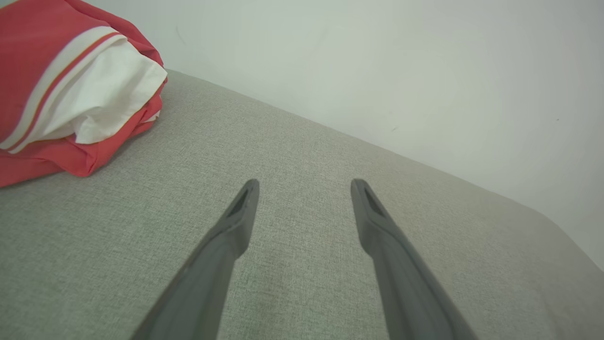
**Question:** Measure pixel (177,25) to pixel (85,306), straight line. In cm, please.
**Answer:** 60.5 centimeters.

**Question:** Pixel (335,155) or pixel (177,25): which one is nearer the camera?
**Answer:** Pixel (335,155).

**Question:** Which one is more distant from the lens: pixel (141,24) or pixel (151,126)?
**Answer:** Pixel (141,24).

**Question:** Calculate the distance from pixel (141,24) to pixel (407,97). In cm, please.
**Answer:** 66.8 centimeters.

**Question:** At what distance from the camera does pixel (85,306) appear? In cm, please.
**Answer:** 13.7 centimeters.

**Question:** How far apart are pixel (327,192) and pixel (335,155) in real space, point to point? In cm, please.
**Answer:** 9.6 centimeters.

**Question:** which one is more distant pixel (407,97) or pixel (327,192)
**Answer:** Pixel (407,97).

